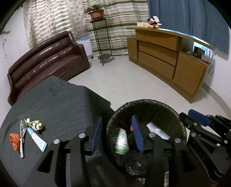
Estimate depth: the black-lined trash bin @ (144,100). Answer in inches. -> Maybe 11.4 in.
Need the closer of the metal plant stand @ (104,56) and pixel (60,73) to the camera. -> Pixel (60,73), by the look of it.
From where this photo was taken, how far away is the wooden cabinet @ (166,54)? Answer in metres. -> Around 0.791 m.
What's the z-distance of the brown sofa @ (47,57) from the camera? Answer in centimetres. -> Approximately 134.0 cm.
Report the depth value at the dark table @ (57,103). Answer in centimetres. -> Close to 19.3 cm.
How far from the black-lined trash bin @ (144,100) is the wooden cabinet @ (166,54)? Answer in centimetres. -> Around 82.9 cm.
